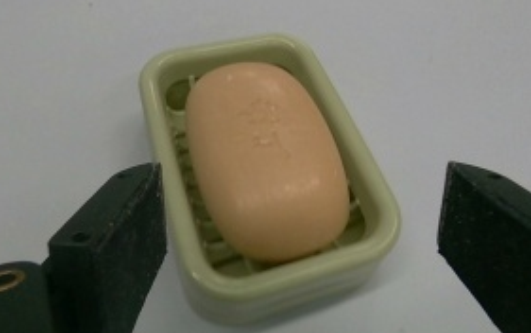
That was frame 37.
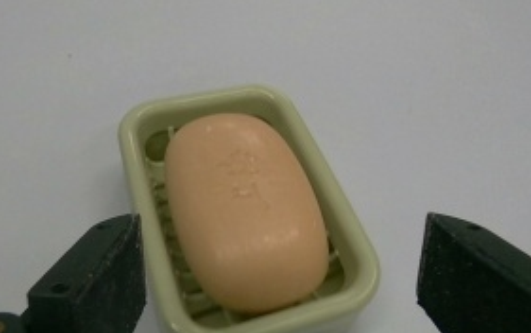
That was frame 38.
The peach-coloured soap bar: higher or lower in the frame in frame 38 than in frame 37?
lower
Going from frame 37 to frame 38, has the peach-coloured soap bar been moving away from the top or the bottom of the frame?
the top
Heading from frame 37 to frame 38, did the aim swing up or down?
up
